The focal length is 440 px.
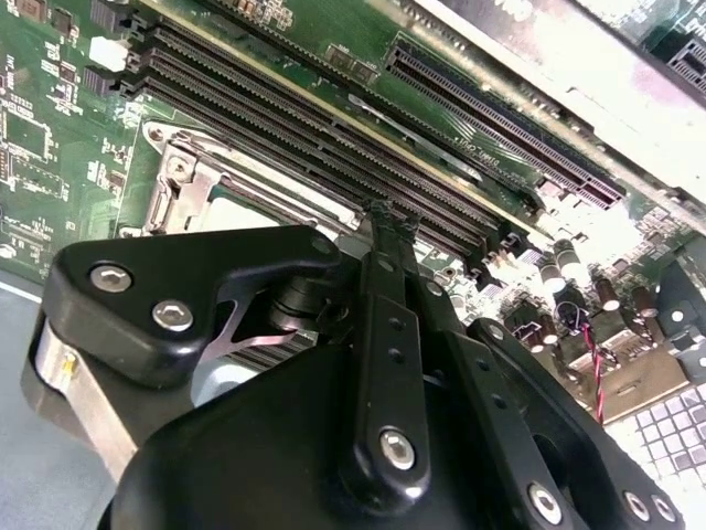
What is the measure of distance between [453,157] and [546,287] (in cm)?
6.7

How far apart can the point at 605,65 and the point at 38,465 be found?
0.230 meters

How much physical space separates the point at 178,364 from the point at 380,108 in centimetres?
10.2

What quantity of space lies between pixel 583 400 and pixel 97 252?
0.192 metres

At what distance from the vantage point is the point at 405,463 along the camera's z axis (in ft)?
0.201

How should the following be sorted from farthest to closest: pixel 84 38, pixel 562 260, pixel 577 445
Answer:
pixel 562 260, pixel 84 38, pixel 577 445

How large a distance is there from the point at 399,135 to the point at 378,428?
0.105 m

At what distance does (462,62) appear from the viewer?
0.209 ft

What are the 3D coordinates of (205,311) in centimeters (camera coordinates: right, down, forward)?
(-2.5, 0.9, 7.6)

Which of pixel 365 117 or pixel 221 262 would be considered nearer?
pixel 221 262

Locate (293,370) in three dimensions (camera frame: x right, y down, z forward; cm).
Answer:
(-1.0, 1.9, 7.7)

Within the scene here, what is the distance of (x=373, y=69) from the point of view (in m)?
0.134

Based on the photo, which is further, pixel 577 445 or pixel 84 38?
pixel 84 38

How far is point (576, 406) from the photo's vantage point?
97mm

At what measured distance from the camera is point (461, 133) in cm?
14.5

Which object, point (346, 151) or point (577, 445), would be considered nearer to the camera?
point (577, 445)

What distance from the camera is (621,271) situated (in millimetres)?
174

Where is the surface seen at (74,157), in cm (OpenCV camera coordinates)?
(-10.7, -4.1, 16.8)

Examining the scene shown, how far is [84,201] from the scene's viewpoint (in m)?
0.182

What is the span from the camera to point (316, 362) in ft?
0.266

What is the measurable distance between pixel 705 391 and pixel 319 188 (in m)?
0.158

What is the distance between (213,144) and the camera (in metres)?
0.155

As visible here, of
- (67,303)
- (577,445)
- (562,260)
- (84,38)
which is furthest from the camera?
(562,260)
